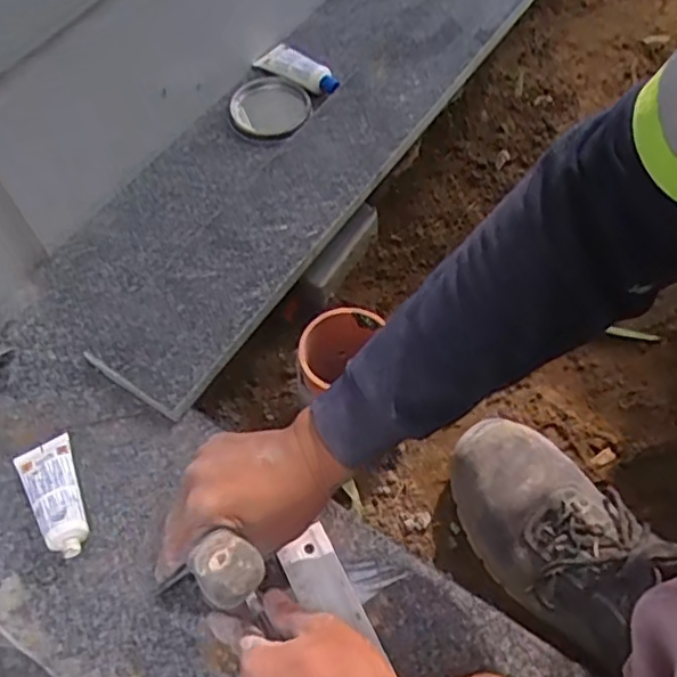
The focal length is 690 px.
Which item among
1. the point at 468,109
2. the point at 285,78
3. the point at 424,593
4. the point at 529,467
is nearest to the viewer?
the point at 424,593

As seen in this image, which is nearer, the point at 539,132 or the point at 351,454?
the point at 351,454

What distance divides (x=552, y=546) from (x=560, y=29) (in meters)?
0.782

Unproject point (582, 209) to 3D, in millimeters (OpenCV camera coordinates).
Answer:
(125, -66, 353)

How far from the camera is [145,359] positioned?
0.587 metres

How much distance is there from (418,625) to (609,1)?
37.73 inches

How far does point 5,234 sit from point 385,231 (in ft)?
1.290

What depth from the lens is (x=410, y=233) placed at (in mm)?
796

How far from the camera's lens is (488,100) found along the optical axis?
92.1 centimetres

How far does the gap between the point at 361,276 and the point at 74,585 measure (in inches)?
16.34

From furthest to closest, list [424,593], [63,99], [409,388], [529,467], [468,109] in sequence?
[468,109] → [63,99] → [529,467] → [424,593] → [409,388]

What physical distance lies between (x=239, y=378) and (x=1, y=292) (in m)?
0.237

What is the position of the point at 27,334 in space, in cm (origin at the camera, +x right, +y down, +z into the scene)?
(-28.3, -0.4, 63.0)

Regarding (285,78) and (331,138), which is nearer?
(331,138)

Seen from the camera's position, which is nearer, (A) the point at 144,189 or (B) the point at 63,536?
(B) the point at 63,536

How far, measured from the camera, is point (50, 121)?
0.698 m

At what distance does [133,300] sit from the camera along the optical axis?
63.3cm

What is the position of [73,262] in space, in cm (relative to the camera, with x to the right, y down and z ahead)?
(-25.5, -7.3, 66.7)

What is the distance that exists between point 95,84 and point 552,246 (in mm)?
531

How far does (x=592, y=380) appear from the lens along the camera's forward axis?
699 mm

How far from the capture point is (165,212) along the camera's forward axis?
0.695 m

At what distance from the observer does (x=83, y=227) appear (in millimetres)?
685

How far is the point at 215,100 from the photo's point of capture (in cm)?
77.0
